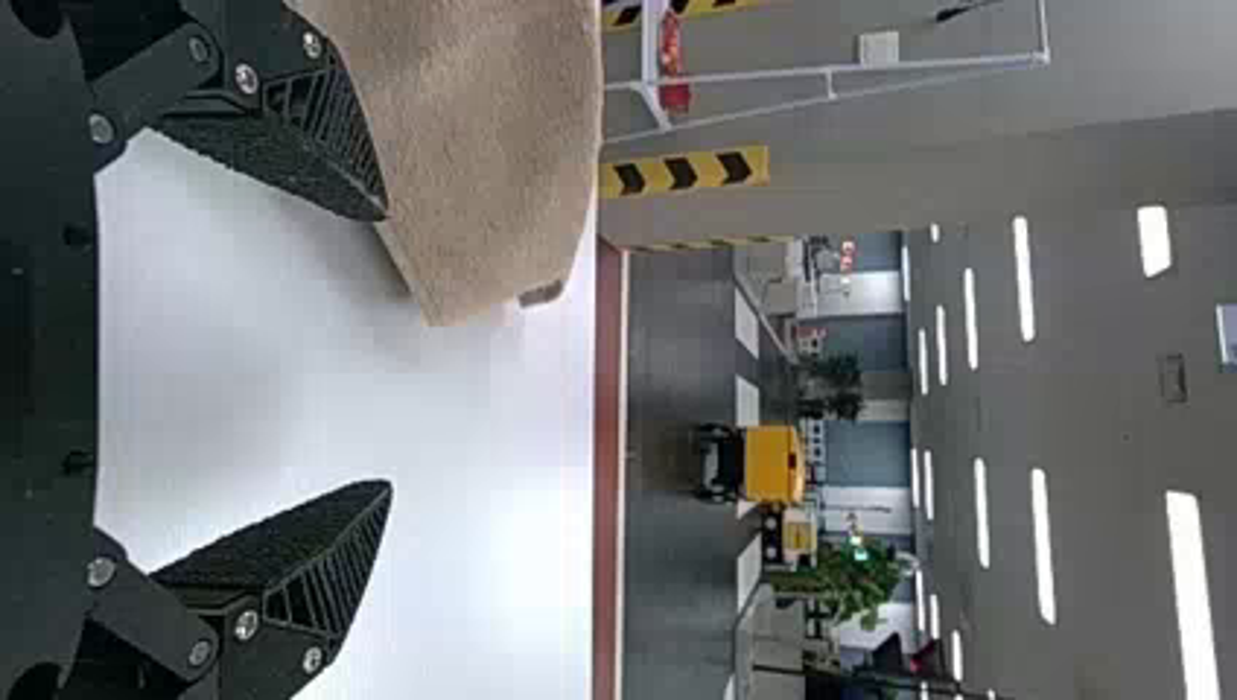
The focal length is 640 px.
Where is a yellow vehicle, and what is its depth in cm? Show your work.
Pixel: (754, 456)
Endpoints: (751, 430), (751, 500)
Apparent size = 500 - 430 = 70 px
Actual size ≈ 51.0 cm
Distance from the camera = focal length · actual size / apparent size = 640 · 51.0 / 70 = 466.3 cm
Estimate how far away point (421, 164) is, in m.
0.240
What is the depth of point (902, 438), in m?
13.049
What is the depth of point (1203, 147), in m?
1.929
